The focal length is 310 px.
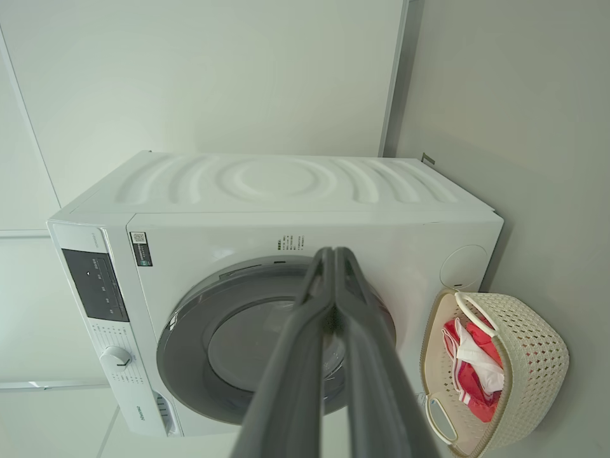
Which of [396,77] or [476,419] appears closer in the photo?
[476,419]

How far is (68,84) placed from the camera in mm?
892

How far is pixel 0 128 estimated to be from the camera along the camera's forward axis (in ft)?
2.965

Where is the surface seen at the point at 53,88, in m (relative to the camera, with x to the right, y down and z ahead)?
(-0.682, -0.381, 0.890)

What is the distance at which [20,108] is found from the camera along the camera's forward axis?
2.925 feet

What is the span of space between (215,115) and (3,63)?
0.540 m

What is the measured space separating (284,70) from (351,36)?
0.716 feet

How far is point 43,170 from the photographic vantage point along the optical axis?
0.965 meters

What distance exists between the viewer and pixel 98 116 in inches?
36.75

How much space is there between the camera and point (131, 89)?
0.922 meters

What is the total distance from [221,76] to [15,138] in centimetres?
60.7

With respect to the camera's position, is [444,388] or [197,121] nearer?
[444,388]

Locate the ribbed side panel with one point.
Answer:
(273, 181)

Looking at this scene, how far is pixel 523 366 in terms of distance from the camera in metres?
0.363

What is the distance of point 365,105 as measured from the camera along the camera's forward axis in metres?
1.037

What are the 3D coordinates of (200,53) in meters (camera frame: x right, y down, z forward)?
(-0.290, -0.488, 0.918)

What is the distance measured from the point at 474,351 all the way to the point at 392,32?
0.924 m

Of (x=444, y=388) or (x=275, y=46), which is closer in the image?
(x=444, y=388)
